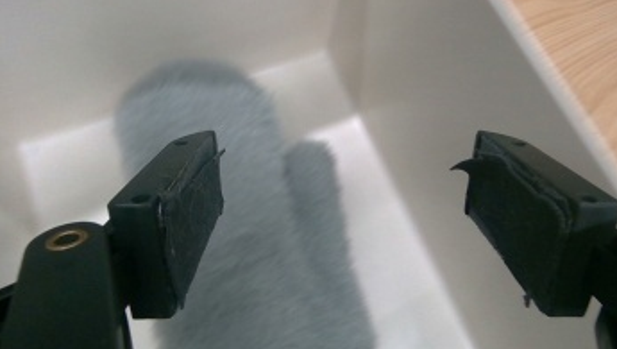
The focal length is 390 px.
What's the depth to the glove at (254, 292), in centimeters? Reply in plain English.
The glove at (254, 292) appears at a camera distance of 22.2 centimeters.
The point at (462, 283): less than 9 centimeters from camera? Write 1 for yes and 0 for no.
0
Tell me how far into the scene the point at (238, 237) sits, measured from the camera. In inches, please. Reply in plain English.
The estimated depth of the point at (238, 237) from the camera is 9.0 inches.
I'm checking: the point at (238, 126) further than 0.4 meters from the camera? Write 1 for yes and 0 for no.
0
